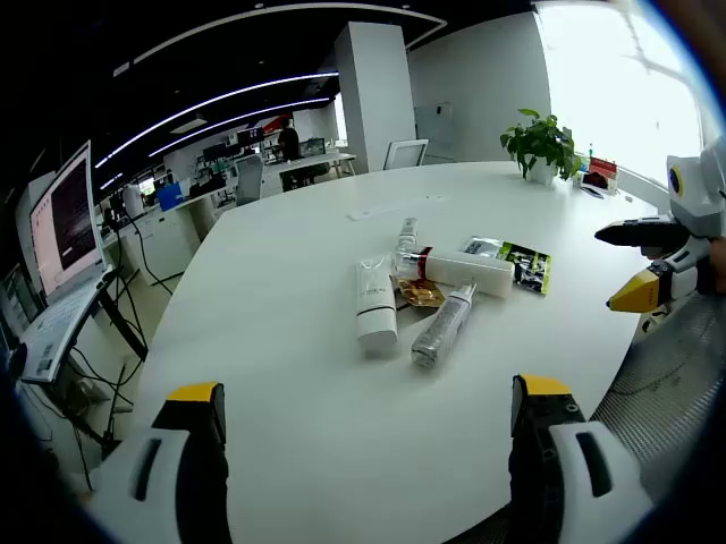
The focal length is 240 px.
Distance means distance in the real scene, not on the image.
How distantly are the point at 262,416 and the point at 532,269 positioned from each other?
1.325ft

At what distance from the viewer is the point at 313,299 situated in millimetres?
326

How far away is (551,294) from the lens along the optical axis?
0.26 metres

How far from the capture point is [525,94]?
1.59 metres

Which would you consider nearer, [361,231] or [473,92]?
[361,231]

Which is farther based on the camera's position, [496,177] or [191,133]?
[191,133]

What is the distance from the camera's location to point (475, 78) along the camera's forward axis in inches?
79.83

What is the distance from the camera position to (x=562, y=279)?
284 mm

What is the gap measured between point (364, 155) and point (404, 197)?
233.9 cm

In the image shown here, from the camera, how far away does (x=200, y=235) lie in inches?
89.74

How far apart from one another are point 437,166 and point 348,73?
2.22m

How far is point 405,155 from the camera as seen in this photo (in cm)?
129.8

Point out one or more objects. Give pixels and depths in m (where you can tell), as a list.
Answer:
- red band [422,263]
- small clear bottle [407,236]
- green-and-black sachet [515,257]
- white tube [377,299]: 0.264 m
- gold packet [420,295]: 0.293 m
- silvery tube [442,324]: 0.221 m

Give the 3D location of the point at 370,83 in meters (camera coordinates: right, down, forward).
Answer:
(0.026, -2.217, 2.189)

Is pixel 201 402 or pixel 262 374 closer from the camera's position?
pixel 201 402

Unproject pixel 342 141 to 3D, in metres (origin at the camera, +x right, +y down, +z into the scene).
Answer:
(-0.627, -3.130, 5.137)

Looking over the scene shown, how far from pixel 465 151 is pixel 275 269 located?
3.22 meters

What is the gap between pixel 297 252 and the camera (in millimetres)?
460
